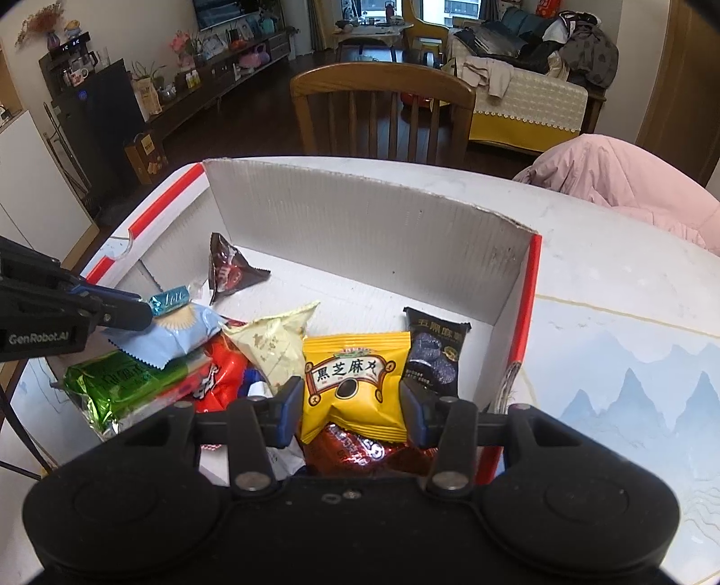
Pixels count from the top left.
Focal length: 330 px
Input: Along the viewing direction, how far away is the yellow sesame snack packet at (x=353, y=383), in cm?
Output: 13.7 centimetres
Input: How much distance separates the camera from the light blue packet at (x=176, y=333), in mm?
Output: 197 millimetres
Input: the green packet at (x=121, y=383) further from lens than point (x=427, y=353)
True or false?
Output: False
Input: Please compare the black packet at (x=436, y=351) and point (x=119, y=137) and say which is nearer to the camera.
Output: The black packet at (x=436, y=351)
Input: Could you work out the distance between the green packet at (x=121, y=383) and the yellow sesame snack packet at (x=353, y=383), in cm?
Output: 12.6 centimetres
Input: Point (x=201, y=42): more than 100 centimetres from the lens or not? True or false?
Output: True
